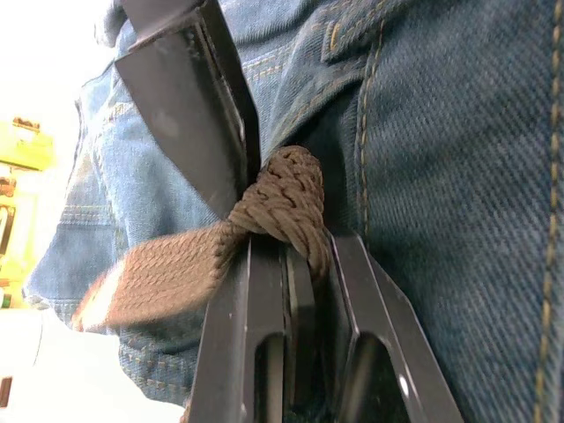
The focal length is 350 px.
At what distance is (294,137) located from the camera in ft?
0.37

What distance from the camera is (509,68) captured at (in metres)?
0.06

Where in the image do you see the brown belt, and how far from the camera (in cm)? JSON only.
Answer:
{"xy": [287, 199], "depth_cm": 7.5}

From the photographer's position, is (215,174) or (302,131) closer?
(215,174)

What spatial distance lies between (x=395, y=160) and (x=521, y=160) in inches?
1.06

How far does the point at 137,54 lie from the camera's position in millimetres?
71

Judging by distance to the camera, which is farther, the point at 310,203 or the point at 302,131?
the point at 302,131

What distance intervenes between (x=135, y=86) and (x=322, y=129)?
55mm

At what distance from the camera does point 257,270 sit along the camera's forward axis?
6.3 centimetres

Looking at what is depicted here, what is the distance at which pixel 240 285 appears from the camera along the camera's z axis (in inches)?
2.50

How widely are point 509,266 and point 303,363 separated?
0.04 metres

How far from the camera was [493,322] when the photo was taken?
60 mm

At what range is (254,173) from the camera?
0.281ft

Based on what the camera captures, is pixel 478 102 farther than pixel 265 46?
No

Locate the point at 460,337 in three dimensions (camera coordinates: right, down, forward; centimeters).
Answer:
(3.4, 2.4, 6.4)

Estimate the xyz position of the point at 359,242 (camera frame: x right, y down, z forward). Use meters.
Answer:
(0.017, 0.007, 0.072)

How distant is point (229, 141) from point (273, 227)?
0.02 metres

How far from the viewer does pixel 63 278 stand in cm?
21.4
